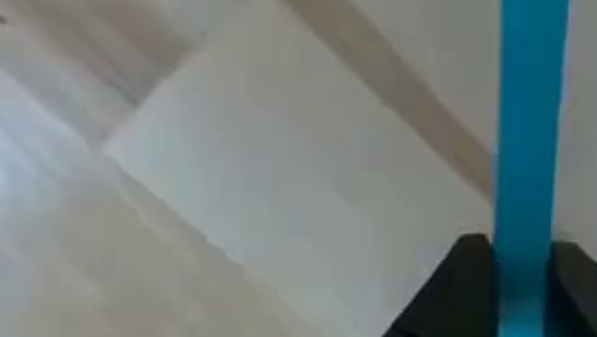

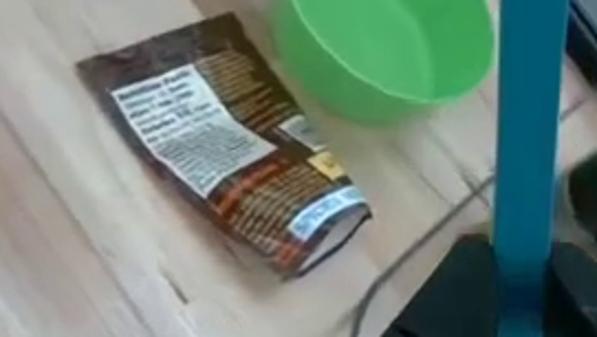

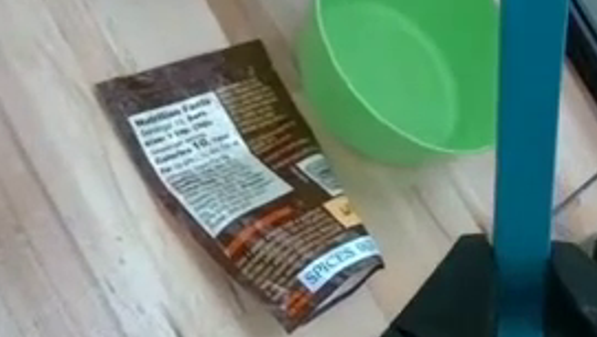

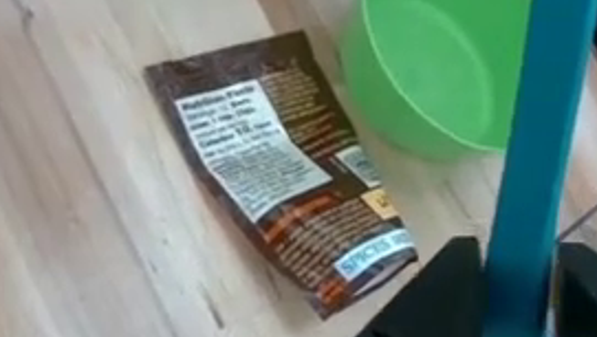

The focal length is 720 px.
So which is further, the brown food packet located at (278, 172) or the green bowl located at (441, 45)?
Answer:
The green bowl
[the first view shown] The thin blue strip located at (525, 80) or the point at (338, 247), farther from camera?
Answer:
The point at (338, 247)
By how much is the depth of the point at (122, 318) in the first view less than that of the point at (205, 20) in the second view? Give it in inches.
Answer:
7.8 inches
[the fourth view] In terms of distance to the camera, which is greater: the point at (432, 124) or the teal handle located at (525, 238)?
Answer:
The point at (432, 124)
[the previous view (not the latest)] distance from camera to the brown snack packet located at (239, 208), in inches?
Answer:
11.5 inches
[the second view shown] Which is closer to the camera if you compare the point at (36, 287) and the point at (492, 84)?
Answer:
The point at (36, 287)
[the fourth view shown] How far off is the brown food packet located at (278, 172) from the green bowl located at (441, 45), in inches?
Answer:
5.3 inches
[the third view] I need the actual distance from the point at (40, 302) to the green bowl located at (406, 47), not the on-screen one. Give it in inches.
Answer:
8.5 inches
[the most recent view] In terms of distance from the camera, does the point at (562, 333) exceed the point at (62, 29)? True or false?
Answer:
False
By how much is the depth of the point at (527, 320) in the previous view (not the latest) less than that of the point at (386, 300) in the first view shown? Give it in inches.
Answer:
1.7 inches
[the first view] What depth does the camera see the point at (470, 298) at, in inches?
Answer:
3.2 inches
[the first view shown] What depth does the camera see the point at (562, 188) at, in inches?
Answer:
4.5 inches
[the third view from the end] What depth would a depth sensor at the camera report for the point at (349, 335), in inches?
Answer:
12.2 inches
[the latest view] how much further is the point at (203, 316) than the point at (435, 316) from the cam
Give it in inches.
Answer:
8.1 inches
